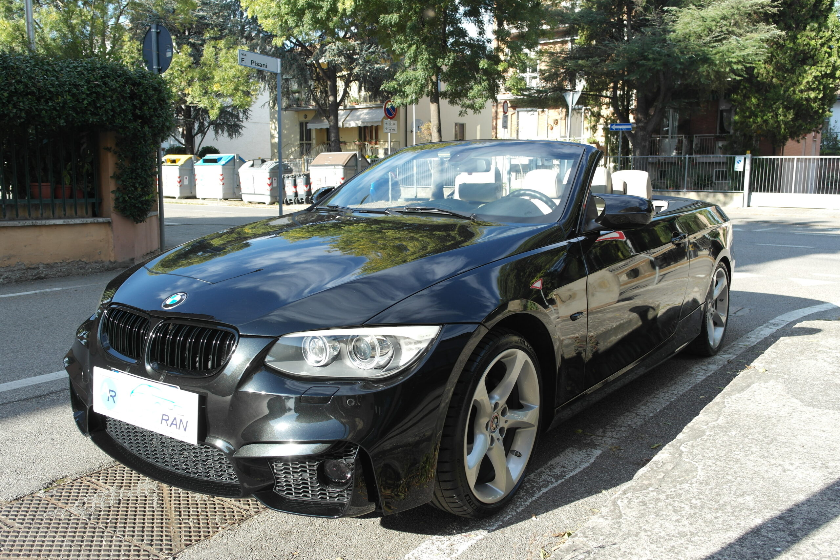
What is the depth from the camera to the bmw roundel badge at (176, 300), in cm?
220.5
